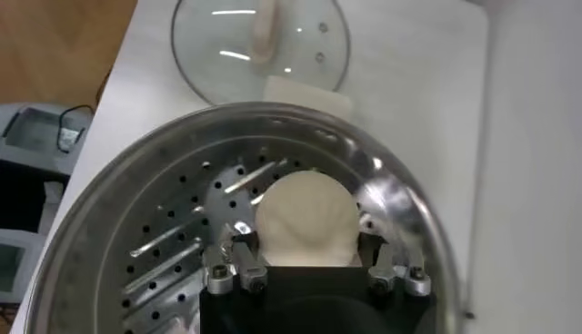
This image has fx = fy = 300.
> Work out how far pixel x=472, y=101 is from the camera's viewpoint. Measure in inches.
20.3
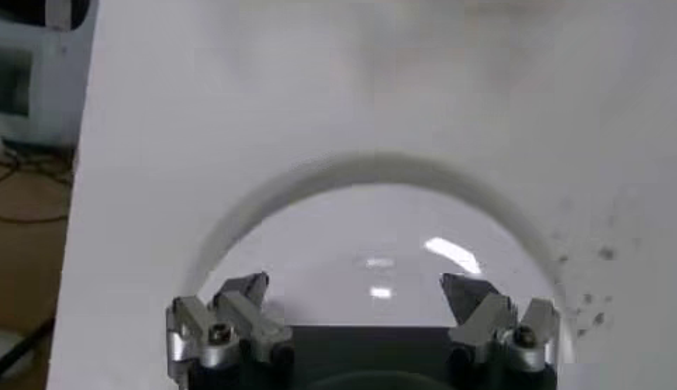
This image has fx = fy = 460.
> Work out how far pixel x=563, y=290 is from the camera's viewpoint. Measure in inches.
15.8
